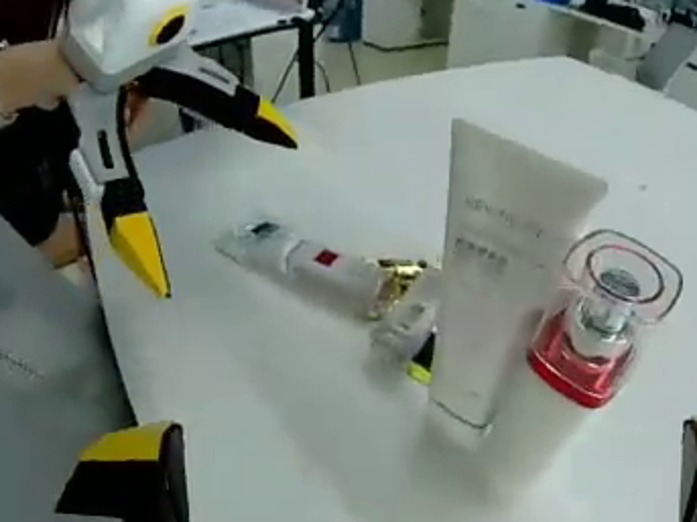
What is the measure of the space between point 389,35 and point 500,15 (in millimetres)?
1290

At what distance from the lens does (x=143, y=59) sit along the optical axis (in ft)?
0.703

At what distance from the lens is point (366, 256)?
14.75 inches

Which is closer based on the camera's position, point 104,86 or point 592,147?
point 104,86

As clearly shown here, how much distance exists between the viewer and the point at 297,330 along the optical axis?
0.317 meters

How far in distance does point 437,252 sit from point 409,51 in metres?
3.535

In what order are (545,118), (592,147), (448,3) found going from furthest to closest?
(448,3)
(545,118)
(592,147)

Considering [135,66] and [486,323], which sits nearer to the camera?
[486,323]

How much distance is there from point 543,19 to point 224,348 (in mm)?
2565

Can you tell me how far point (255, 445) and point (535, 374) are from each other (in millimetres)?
180

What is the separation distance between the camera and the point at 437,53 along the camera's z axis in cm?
338.0

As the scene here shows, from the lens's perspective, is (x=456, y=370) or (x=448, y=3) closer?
(x=456, y=370)

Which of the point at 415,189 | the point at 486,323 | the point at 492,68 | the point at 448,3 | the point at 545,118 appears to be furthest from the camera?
the point at 448,3

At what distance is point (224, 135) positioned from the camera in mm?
578

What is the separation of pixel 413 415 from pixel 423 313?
67 mm

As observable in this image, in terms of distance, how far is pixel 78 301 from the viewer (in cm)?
32.6

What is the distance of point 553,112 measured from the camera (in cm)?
63.7

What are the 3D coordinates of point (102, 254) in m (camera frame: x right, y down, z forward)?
(-0.254, -0.003, 0.391)

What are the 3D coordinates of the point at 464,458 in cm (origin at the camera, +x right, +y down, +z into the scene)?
(6.5, 11.9, 23.3)

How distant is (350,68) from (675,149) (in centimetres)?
283.8

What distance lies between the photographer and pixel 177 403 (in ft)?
0.886

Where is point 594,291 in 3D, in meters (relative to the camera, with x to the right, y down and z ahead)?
(0.073, 0.010, 0.114)

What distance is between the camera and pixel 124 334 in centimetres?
31.6
